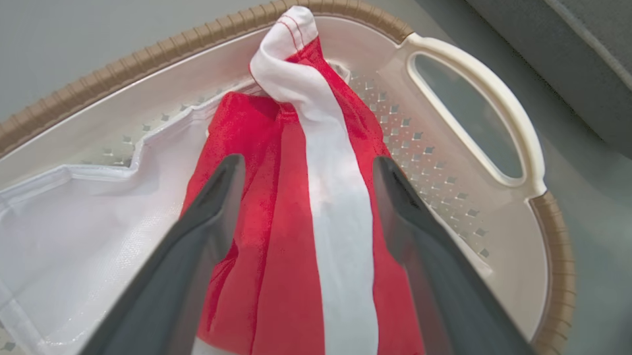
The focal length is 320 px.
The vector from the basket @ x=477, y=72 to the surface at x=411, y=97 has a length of 5cm.
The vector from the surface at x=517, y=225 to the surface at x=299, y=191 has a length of 13cm.
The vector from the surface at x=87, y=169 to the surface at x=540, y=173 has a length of 24cm.
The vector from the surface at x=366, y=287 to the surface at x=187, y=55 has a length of 15cm.
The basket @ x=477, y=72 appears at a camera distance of 17cm.
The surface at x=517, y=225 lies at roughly 19cm from the camera.
